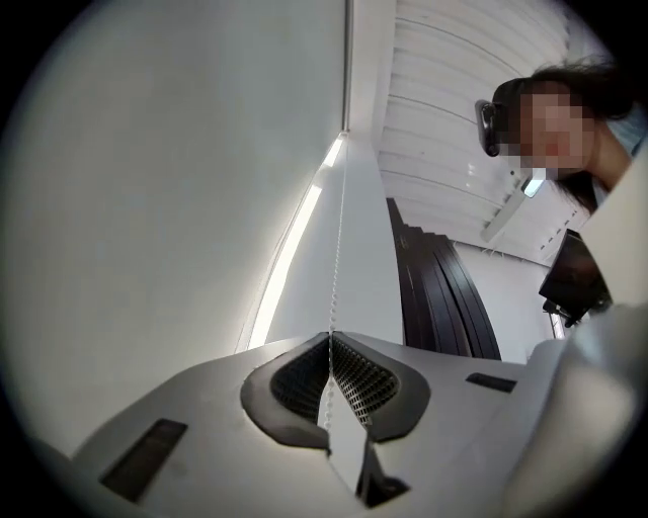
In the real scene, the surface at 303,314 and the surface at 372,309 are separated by 11 centimeters, point to point.
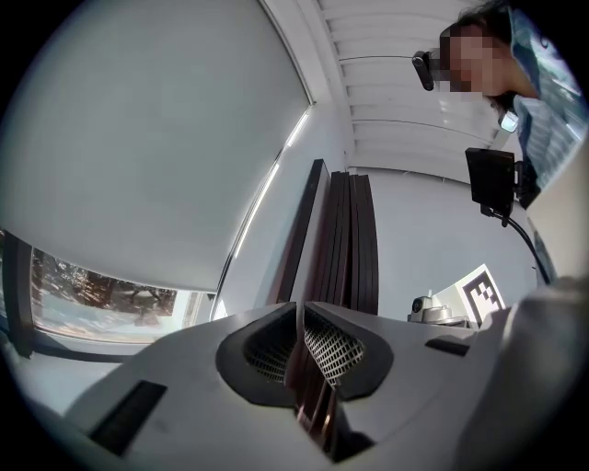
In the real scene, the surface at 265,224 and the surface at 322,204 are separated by 36 centimeters, point to point.
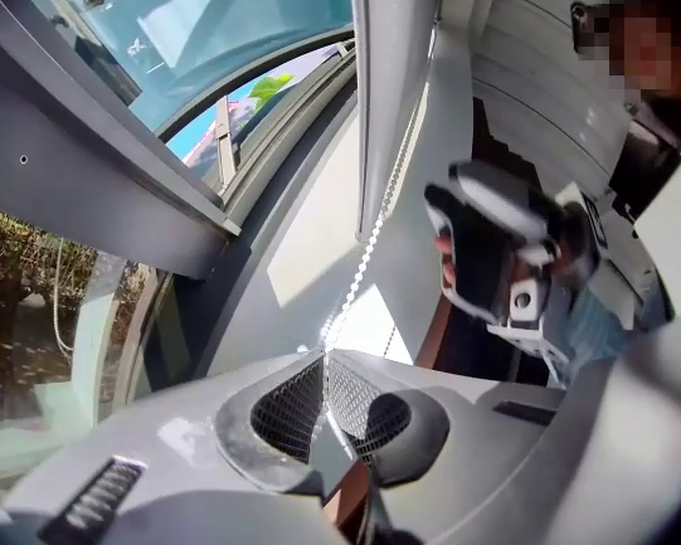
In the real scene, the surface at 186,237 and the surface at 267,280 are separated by 12 centimeters, point to point.
